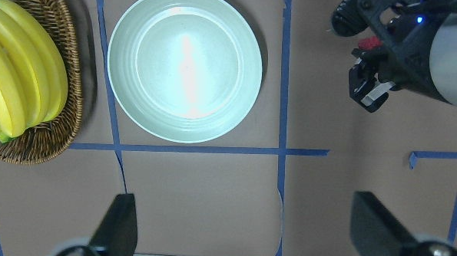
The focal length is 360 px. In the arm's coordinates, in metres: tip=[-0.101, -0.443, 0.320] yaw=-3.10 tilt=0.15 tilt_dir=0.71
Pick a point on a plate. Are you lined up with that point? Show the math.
Plate: pixel (184, 63)
Spot straight below the gripper: (259, 73)
Offset right in the image ~ -0.097 m
Offset up in the image ~ 0.011 m
Image right, in the arm's axes = (cos(yaw), sin(yaw)) = (cos(-3.10), sin(-3.10)) = (-0.999, -0.042)
Image up, in the arm's axes = (-sin(yaw), cos(yaw)) = (0.042, -0.999)
Move = offset right * image right + offset up * image up = -0.097 * (-0.999, -0.042) + 0.011 * (0.042, -0.999) = (0.097, -0.007) m
Goal = tip + move = (-0.101, -0.443) + (0.097, -0.007) = (-0.004, -0.450) m
Distance to move = sqrt(0.097**2 + (-0.007)**2) = 0.097 m
Lined up (within 0.02 m)? 0.097 >= 0.02, so no
